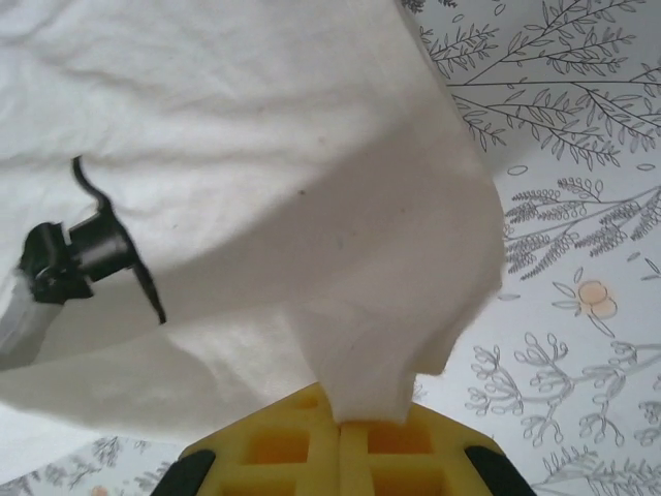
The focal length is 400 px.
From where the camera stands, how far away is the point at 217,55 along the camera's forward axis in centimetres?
21.3

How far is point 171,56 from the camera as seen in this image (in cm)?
22.2

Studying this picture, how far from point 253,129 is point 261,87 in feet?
0.071

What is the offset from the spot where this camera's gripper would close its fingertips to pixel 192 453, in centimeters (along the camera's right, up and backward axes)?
(-2.3, 0.4, 3.1)

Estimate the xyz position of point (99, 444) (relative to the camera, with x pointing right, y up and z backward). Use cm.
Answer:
(-16.2, -13.6, -27.6)

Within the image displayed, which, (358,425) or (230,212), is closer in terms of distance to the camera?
(358,425)

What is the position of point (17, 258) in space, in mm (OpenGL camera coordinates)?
(-223, -8, -281)

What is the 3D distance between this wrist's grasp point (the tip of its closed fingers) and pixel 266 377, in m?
0.139

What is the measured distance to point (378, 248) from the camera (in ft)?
0.649

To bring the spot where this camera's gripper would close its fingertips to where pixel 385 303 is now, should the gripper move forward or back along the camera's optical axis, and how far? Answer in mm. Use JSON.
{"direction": "forward", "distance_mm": 100}

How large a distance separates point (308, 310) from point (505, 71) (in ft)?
0.473

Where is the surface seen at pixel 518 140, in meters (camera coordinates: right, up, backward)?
(0.080, 0.046, -0.172)

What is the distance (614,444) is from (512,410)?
0.042 meters

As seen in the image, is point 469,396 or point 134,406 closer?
point 469,396

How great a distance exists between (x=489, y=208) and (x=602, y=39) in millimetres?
78

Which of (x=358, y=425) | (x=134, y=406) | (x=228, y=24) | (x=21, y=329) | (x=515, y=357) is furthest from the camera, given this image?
(x=21, y=329)

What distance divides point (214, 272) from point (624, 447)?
0.215 metres

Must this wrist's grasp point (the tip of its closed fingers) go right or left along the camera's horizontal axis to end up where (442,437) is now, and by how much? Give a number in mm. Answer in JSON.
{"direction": "right", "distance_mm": 17}

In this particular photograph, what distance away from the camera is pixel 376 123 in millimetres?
191

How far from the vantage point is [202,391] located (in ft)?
0.768

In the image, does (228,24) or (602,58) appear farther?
(228,24)

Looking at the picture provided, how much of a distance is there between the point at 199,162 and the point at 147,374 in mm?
133

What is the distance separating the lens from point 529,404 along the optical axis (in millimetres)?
184

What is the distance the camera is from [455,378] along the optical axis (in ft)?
0.633

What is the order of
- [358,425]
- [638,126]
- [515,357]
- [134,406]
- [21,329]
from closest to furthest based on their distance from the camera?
[358,425] < [638,126] < [515,357] < [134,406] < [21,329]

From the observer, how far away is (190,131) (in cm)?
22.4

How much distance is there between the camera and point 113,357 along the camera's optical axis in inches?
10.06
